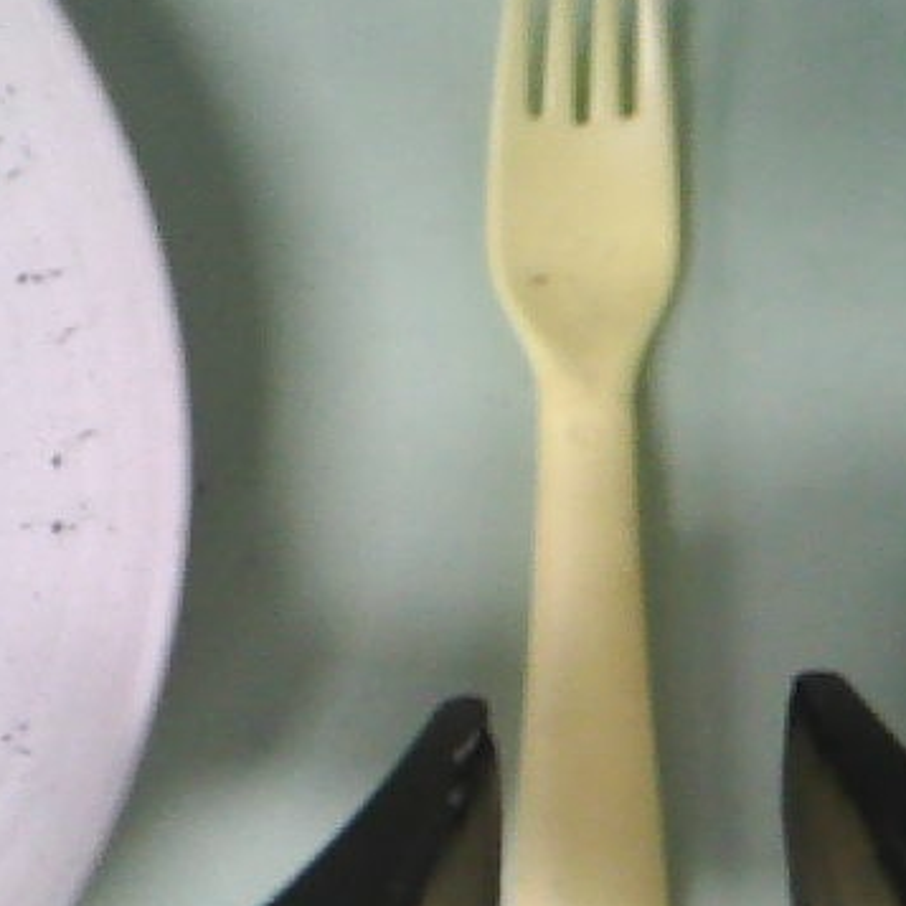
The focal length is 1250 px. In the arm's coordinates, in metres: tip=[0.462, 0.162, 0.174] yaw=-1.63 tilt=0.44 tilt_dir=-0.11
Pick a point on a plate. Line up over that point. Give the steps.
Plate: pixel (6, 361)
Where the gripper would land: (654, 716)
Offset right in the picture ≈ -0.081 m
Offset up in the picture ≈ 0.047 m
Picture right, in the arm's axes = (cos(yaw), sin(yaw)) = (cos(-1.63), sin(-1.63)) = (-0.059, -0.998)
Picture up, in the arm's axes = (-sin(yaw), cos(yaw)) = (0.998, -0.059)
Move = offset right · picture right + offset up · picture up = -0.081 · (-0.059, -0.998) + 0.047 · (0.998, -0.059) = (0.052, 0.078) m
Goal = tip + move = (0.462, 0.162) + (0.052, 0.078) = (0.514, 0.240) m
Distance to move = √(0.052² + 0.078²) = 0.094 m
Lined up before moving (within 0.02 m)? 0.094 ≥ 0.02, so no
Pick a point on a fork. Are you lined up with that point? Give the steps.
Fork: pixel (579, 153)
Where the gripper would land: (654, 716)
Offset right in the picture ≈ -0.008 m
Offset up in the picture ≈ 0.074 m
Picture right, in the arm's axes = (cos(yaw), sin(yaw)) = (cos(-1.63), sin(-1.63)) = (-0.059, -0.998)
Picture up, in the arm's axes = (-sin(yaw), cos(yaw)) = (0.998, -0.059)
Move = offset right · picture right + offset up · picture up = -0.008 · (-0.059, -0.998) + 0.074 · (0.998, -0.059) = (0.074, 0.004) m
Goal = tip + move = (0.462, 0.162) + (0.074, 0.004) = (0.536, 0.166) m
Distance to move = √(0.074² + 0.004²) = 0.074 m
Lined up (within 0.02 m)? 0.074 ≥ 0.02, so no
